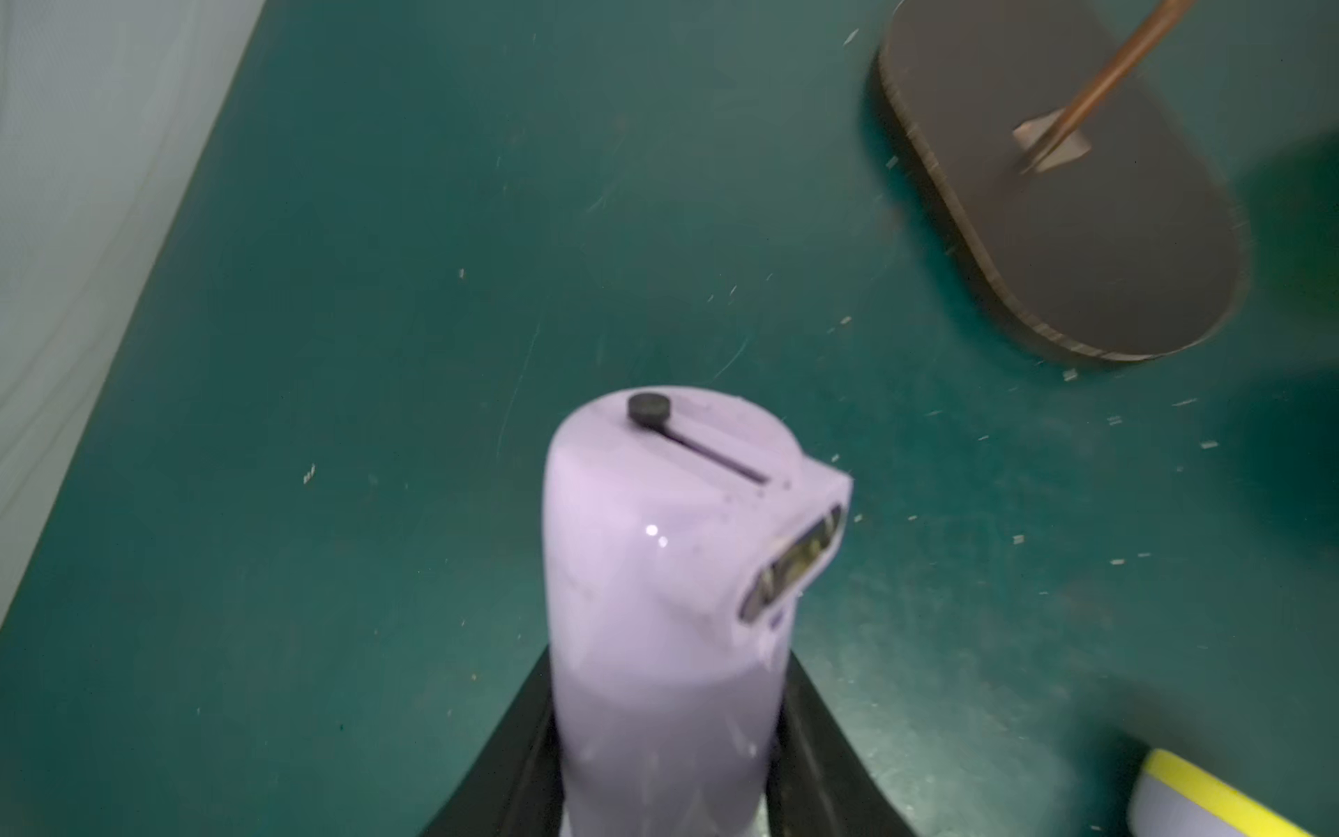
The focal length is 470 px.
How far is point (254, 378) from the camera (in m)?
0.25
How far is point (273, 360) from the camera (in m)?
0.25
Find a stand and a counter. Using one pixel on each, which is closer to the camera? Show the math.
Stand: pixel (1072, 218), depth ≈ 22.0 cm
Counter: pixel (326, 291), depth ≈ 25.7 cm
Compare the depths: 22.0 < 25.7
Answer: stand
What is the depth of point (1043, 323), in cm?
21.0
